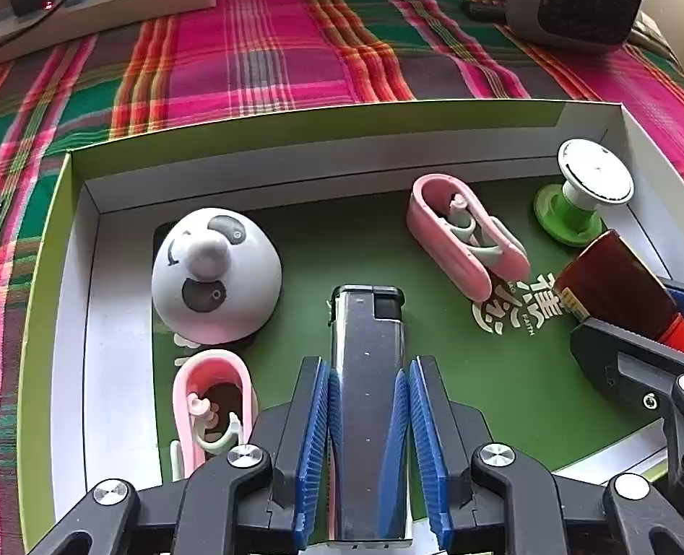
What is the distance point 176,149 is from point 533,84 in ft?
0.72

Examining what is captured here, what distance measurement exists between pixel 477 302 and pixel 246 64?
18.1 cm

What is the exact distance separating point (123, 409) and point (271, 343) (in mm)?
52

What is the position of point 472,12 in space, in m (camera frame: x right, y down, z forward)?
(0.103, -0.213, 0.302)

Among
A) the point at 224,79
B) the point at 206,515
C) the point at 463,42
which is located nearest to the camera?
the point at 206,515

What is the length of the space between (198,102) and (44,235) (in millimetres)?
120

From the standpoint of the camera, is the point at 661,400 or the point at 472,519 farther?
the point at 661,400

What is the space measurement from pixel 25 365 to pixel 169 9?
0.942ft

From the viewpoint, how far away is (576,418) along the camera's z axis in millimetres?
127

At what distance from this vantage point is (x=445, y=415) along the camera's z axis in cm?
9.3

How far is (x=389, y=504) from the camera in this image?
103 millimetres

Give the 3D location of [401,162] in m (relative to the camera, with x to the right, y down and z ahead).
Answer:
(0.023, -0.045, 0.170)

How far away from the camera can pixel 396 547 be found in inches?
3.92

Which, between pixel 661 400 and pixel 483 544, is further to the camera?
pixel 661 400

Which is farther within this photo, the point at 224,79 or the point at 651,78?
the point at 651,78

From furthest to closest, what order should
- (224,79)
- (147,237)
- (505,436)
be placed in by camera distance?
(224,79) > (147,237) > (505,436)

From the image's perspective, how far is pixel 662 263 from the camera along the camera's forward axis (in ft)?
0.54

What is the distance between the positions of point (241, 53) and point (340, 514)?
0.791ft

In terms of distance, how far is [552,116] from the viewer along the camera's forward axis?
6.72 inches

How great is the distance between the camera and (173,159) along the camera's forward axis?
15.0 cm

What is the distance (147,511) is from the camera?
0.229 feet

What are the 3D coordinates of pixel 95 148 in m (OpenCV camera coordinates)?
(-0.089, -0.045, 0.137)

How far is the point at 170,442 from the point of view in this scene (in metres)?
0.12
